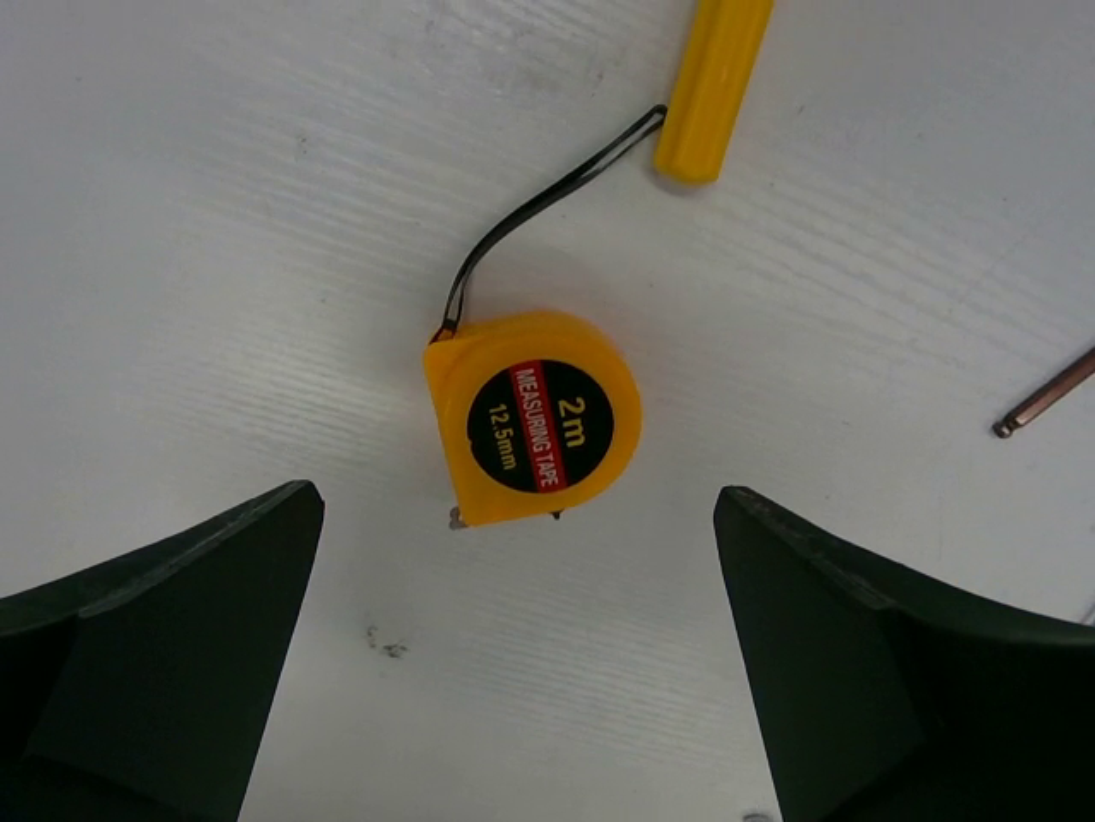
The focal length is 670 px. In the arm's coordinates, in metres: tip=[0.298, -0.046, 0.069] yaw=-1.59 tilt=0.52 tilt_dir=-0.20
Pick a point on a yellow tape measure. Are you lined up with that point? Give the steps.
Yellow tape measure: at (534, 415)
Going straight down, the gripper lands at: (508, 438)
Error right in the picture: about 0.008 m
Error up in the picture: about 0.006 m
Picture right, in the arm's axes = (cos(yaw), sin(yaw)) = (cos(-1.59), sin(-1.59)) = (-0.019, -1.000)
Picture up, in the arm's axes = (-sin(yaw), cos(yaw)) = (1.000, -0.019)
Move = error right * picture right + error up * picture up = 0.008 * (-0.019, -1.000) + 0.006 * (1.000, -0.019) = (0.006, -0.008) m
New position = tip + move = (0.298, -0.046) + (0.006, -0.008) = (0.304, -0.054) m
Distance to move = sqrt(0.006^2 + (-0.008)^2) = 0.010 m
Lined up (within 0.02 m)? 0.010 < 0.02, so yes
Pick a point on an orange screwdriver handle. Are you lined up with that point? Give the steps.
Orange screwdriver handle: at (716, 84)
Going straight down, the gripper lands at: (508, 438)
Error right in the picture: about 0.050 m
Error up in the picture: about 0.087 m
Picture right, in the arm's axes = (cos(yaw), sin(yaw)) = (cos(-1.59), sin(-1.59)) = (-0.019, -1.000)
Picture up, in the arm's axes = (-sin(yaw), cos(yaw)) = (1.000, -0.019)
Move = error right * picture right + error up * picture up = 0.050 * (-0.019, -1.000) + 0.087 * (1.000, -0.019) = (0.086, -0.052) m
New position = tip + move = (0.298, -0.046) + (0.086, -0.052) = (0.384, -0.098) m
Distance to move = sqrt(0.086^2 + (-0.052)^2) = 0.100 m
Lined up (within 0.02 m)? 0.100 >= 0.02, so no
